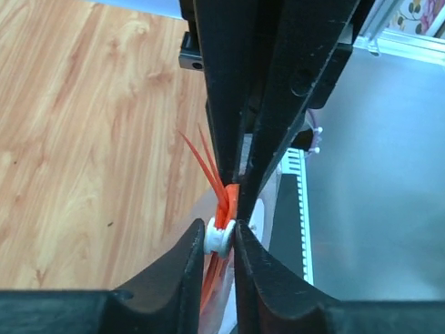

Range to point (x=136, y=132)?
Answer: 54 centimetres.
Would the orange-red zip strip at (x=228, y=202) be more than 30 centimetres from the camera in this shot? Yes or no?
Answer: No.
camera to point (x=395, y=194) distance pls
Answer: 57 centimetres.
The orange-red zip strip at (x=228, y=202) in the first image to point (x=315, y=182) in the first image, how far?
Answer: 43 centimetres.
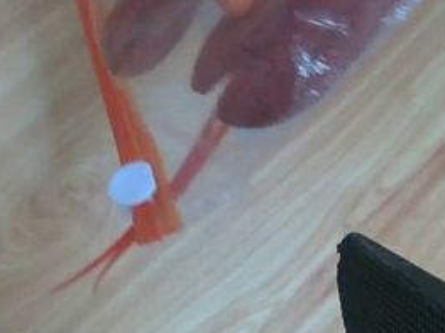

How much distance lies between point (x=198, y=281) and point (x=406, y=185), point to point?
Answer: 11 centimetres.
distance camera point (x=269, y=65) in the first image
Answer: 12 centimetres.
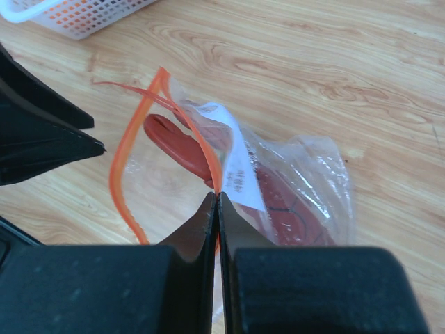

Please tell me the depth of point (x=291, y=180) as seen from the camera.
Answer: 32 centimetres.
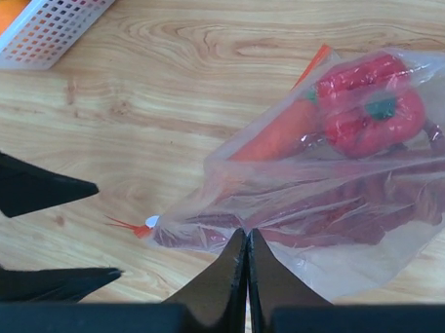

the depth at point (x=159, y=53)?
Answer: 46 centimetres.
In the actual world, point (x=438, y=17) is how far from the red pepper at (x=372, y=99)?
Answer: 10 centimetres.
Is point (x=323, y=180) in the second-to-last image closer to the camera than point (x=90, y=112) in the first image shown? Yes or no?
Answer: Yes.
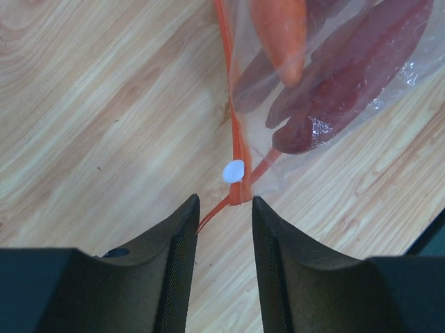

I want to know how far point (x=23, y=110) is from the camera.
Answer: 19 centimetres.
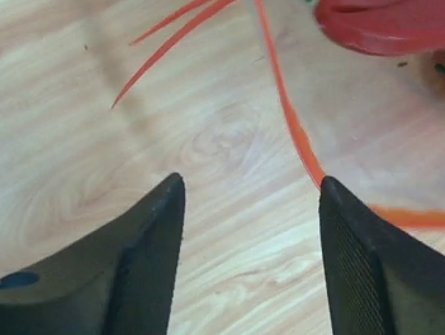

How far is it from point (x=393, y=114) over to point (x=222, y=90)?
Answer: 12 centimetres.
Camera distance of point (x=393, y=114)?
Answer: 31 centimetres.
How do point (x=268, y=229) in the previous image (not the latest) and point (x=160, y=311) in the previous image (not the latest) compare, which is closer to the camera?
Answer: Point (x=160, y=311) in the previous image (not the latest).
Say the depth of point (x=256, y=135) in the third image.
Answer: 36 centimetres.
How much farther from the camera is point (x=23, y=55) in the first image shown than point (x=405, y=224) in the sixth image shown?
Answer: 25 centimetres.
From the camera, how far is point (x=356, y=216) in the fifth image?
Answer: 23 centimetres.
